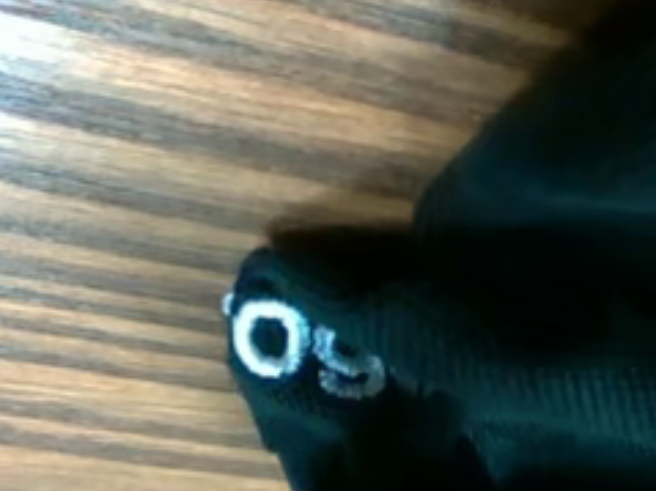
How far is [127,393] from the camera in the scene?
10.6 cm

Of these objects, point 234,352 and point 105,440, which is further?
point 105,440

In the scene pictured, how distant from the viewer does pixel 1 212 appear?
0.260 feet

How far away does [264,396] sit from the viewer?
9.2cm

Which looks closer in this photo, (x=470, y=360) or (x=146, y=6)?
(x=146, y=6)

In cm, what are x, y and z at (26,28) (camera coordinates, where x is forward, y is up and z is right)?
(6.3, 1.5, -2.1)

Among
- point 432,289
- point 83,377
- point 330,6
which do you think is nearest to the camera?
point 330,6

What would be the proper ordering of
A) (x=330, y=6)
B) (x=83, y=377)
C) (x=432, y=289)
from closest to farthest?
1. (x=330, y=6)
2. (x=432, y=289)
3. (x=83, y=377)

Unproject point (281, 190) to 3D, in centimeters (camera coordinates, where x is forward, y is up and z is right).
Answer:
(7.7, 0.5, -0.4)

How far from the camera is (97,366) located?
101 millimetres

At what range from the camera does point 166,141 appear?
7.2cm

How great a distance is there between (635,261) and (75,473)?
0.080 metres

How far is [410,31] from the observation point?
6.3cm

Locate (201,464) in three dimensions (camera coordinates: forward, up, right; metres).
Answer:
(0.122, -0.029, -0.016)

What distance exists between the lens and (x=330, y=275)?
83mm

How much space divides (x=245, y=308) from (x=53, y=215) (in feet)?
0.062

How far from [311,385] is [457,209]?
0.025 m

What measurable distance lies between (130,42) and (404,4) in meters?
0.020

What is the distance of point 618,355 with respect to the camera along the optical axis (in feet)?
0.272

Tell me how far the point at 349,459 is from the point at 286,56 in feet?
0.135

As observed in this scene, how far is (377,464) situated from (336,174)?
0.103ft

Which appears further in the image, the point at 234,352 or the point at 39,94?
the point at 234,352

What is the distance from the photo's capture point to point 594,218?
0.240ft
